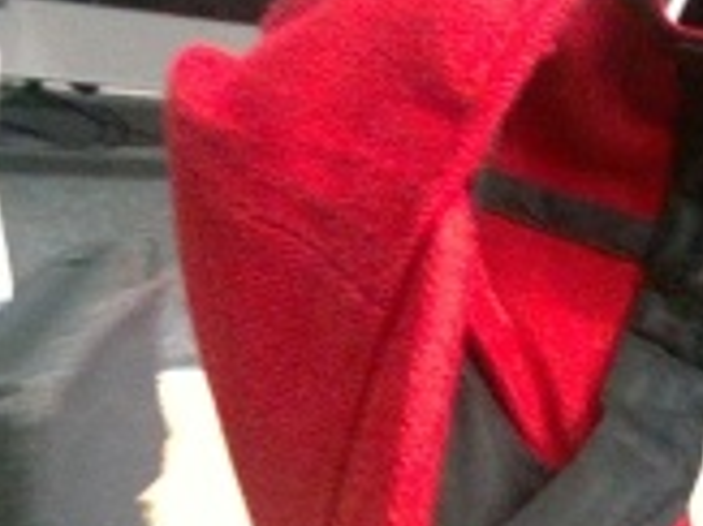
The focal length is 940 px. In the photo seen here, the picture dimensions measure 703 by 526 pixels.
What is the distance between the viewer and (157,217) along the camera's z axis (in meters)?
1.88

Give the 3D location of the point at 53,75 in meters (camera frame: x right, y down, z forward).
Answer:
(-0.563, -0.356, 1.770)

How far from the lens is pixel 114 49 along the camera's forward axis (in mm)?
1808

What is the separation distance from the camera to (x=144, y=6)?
1.94 meters

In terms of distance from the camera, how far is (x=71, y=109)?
2.16 metres

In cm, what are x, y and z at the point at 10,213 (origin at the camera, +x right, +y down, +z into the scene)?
(-63.6, -9.3, 174.6)

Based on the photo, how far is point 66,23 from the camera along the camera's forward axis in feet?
5.68

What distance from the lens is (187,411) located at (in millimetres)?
545

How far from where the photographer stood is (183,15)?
1.98 m

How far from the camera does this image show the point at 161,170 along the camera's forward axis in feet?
6.72

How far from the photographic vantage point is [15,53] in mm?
1717
